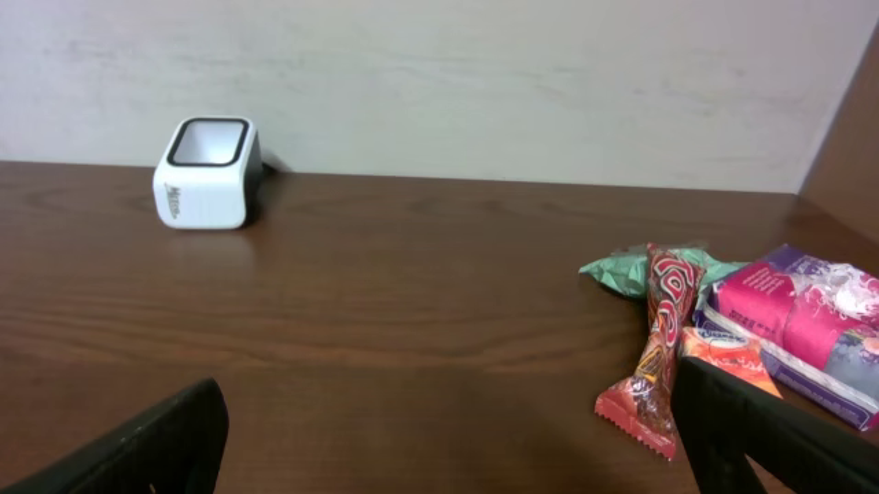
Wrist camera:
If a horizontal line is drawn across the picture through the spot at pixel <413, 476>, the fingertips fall above it.
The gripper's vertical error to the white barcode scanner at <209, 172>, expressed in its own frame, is 4.2 centimeters down.
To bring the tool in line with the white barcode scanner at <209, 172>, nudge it left.
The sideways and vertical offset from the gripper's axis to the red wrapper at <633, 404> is 12.4 centimeters to the right and 13.6 centimeters down.
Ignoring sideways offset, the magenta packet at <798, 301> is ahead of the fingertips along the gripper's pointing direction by 20.7 centimeters.
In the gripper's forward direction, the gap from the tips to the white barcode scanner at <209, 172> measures 34.3 centimeters.
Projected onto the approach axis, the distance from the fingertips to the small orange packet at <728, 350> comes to 18.3 centimeters.
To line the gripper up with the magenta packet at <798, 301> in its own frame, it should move 26.4 centimeters to the right and 10.0 centimeters down.
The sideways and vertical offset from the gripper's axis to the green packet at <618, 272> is 16.1 centimeters to the right and 11.5 centimeters down.
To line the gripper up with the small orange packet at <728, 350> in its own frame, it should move 20.6 centimeters to the right and 12.6 centimeters down.
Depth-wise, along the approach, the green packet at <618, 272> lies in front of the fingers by 27.9 centimeters.
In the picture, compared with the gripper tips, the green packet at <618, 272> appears higher.
